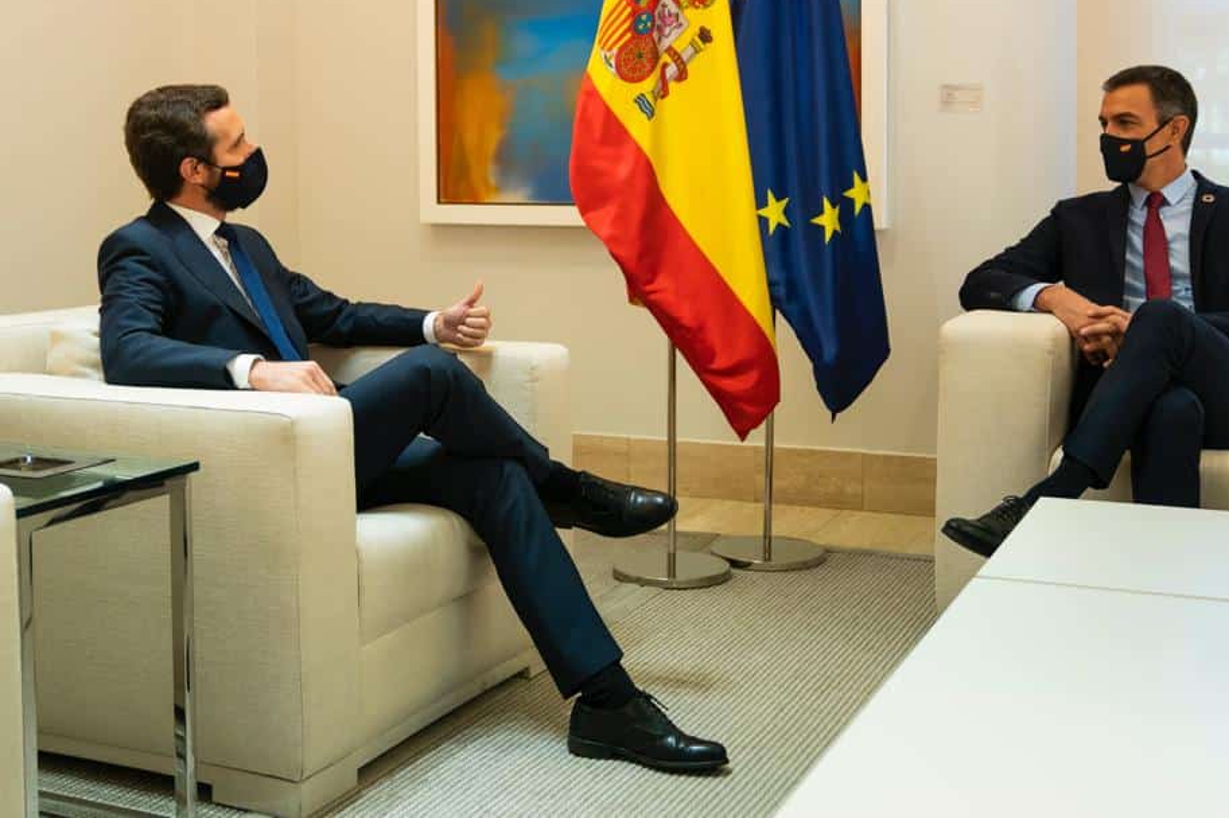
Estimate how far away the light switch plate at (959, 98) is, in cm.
444.9
